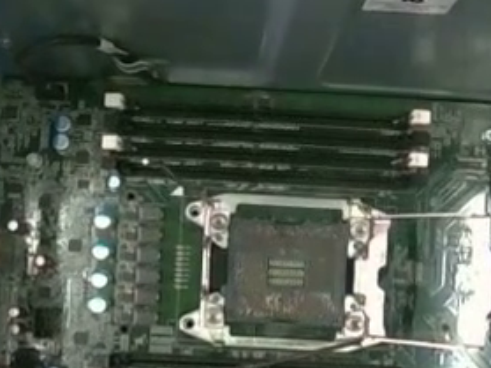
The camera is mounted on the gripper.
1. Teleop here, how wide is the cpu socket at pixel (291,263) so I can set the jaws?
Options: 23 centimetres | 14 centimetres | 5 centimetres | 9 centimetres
9 centimetres
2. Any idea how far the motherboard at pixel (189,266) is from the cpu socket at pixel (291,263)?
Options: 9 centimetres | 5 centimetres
5 centimetres
